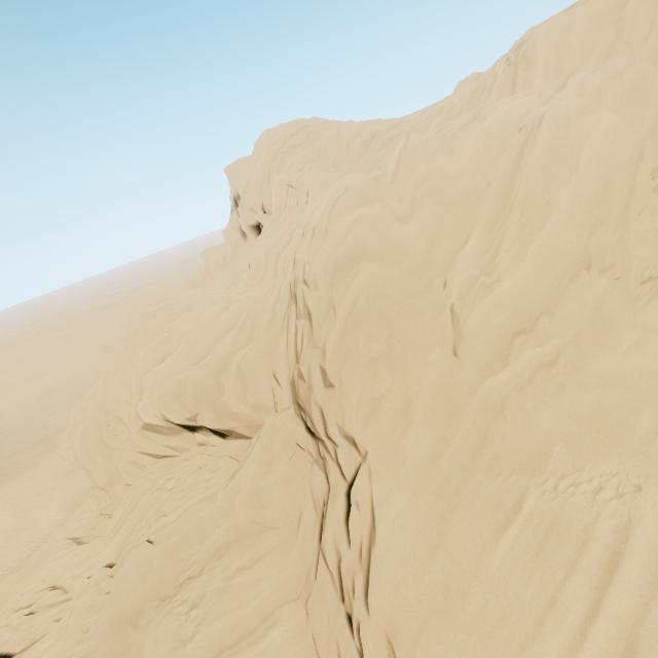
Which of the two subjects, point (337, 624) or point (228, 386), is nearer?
point (337, 624)

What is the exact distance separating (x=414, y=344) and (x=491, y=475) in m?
3.58

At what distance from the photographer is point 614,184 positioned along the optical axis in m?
10.6

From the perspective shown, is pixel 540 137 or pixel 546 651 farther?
pixel 540 137

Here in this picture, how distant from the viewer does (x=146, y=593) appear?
1089 centimetres

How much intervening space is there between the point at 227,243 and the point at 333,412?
18909 mm

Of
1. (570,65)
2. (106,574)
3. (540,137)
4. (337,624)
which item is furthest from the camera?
(570,65)

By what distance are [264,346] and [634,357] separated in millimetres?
11114

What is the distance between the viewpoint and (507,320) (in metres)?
8.88

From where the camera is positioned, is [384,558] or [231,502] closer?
[384,558]

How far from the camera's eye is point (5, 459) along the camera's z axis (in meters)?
43.2

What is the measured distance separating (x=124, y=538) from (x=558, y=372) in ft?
54.7

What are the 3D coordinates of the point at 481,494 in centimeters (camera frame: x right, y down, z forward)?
(340, 367, 732)

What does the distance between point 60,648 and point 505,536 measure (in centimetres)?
1493

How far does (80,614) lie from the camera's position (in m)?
10.8

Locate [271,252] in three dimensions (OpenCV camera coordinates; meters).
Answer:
(-2.82, -3.79, 16.28)

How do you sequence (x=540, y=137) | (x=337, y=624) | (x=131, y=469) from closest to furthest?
(x=337, y=624), (x=540, y=137), (x=131, y=469)

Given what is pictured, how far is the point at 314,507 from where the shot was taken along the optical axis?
11.5m

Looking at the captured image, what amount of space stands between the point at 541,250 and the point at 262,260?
38.9 feet

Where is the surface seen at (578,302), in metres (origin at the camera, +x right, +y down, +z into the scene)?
(7.15, -0.75, 9.43)

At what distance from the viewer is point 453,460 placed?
26.0 ft

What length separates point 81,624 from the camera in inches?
412

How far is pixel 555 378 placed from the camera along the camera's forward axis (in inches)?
330
